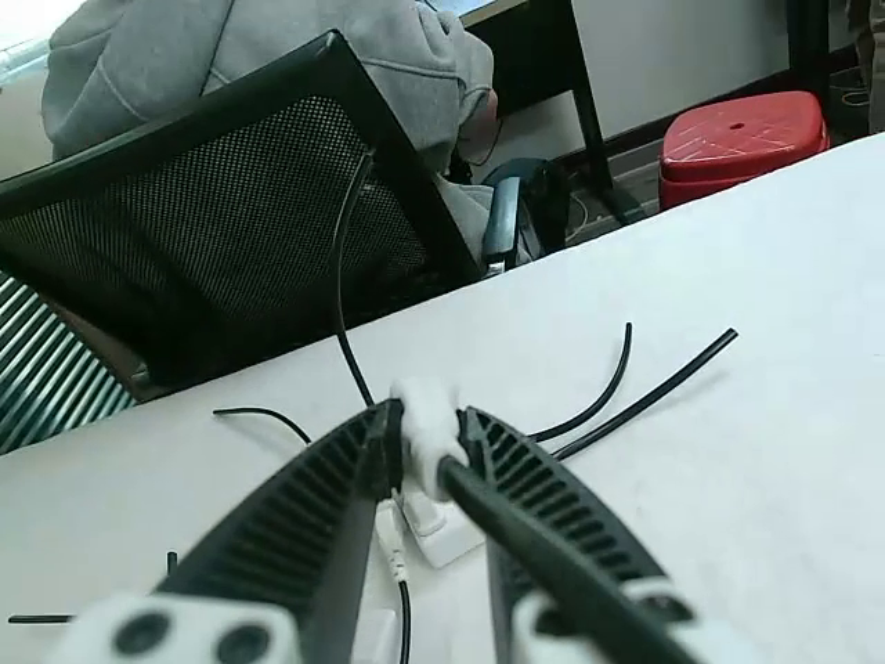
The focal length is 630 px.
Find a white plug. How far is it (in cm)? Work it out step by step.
Position in the image: (422, 399)
Edges: (402, 443), (459, 435)
Size in pixels = √((459 - 402)² + (443 - 435)²) = 58 px
True size ≈ 1.2 cm
Distance from the camera = focal length · true size / size in pixels = 630 · 1.2 / 58 = 13.0 cm
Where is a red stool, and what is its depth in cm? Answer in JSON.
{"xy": [746, 136], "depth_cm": 98.9}
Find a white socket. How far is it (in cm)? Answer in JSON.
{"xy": [439, 534], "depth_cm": 28.7}
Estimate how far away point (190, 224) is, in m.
0.560
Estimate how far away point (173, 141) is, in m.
0.493
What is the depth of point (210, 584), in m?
0.083
